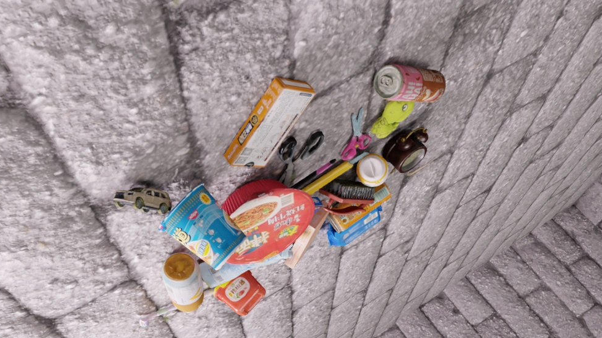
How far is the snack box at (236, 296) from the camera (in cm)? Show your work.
Endpoints: (221, 301), (250, 272)
Real size: about 8.9 cm
Size in pixels = sqrt((250 - 221)^2 + (301 - 272)^2) = 41 px
Focal length: about 560 px
Distance = focal length * real size / size in pixels = 560 * 8.9 / 41 = 121.6 cm
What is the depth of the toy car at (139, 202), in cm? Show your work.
Endpoints: (114, 194), (171, 205)
Real size: about 8.2 cm
Size in pixels = sqrt((171 - 114)^2 + (205 - 194)^2) = 58 px
Distance = focal length * real size / size in pixels = 560 * 8.2 / 58 = 79.2 cm
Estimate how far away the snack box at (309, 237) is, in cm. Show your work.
Endpoints: (325, 210), (287, 266)
Real size: about 14.8 cm
Size in pixels = sqrt((325 - 287)^2 + (266 - 210)^2) = 68 px
Distance = focal length * real size / size in pixels = 560 * 14.8 / 68 = 121.9 cm
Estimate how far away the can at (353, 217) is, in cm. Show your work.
Endpoints: (331, 224), (387, 185)
Real size: about 15.3 cm
Size in pixels = sqrt((387 - 331)^2 + (224 - 185)^2) = 68 px
Distance = focal length * real size / size in pixels = 560 * 15.3 / 68 = 126.0 cm
